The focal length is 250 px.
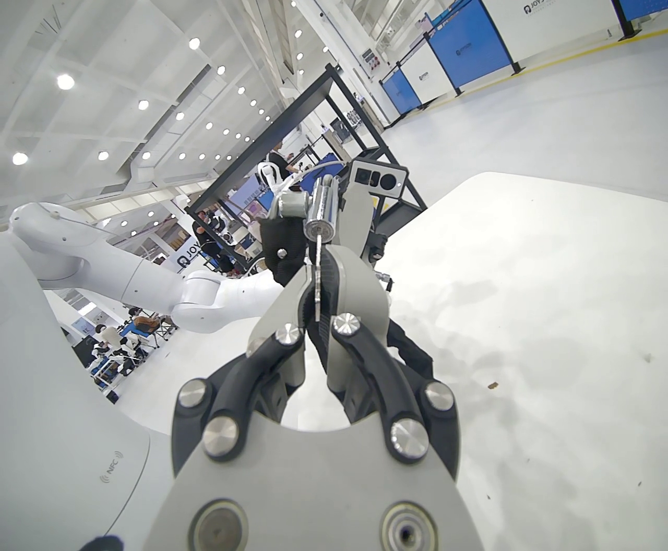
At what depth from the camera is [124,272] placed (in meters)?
0.43

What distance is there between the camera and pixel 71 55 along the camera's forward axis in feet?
8.65

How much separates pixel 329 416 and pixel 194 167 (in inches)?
280.62

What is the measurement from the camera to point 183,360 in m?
3.32

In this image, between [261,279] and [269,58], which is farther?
[269,58]

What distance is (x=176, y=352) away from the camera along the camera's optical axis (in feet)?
12.30

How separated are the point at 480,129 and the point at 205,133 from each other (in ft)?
19.60

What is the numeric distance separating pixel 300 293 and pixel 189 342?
4336 mm

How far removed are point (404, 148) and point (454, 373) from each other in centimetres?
467.3

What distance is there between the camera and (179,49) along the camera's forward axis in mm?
3812

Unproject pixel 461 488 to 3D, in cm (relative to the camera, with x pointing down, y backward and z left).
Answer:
(20.9, -21.6, -13.2)

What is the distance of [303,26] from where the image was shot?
5.39m

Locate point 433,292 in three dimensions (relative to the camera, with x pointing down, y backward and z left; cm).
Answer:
(4.7, -43.2, -19.6)

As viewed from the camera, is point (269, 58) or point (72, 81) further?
point (269, 58)

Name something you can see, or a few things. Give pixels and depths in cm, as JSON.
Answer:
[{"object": "flat silver key", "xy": [317, 285], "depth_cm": 11.3}, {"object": "silver lock barrel", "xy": [318, 207], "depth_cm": 15.1}, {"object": "keyhole", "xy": [315, 229], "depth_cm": 14.8}]

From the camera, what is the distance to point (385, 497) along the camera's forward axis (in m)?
0.05

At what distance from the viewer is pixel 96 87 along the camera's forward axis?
3257 mm

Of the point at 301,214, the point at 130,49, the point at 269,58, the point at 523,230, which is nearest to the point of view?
the point at 301,214
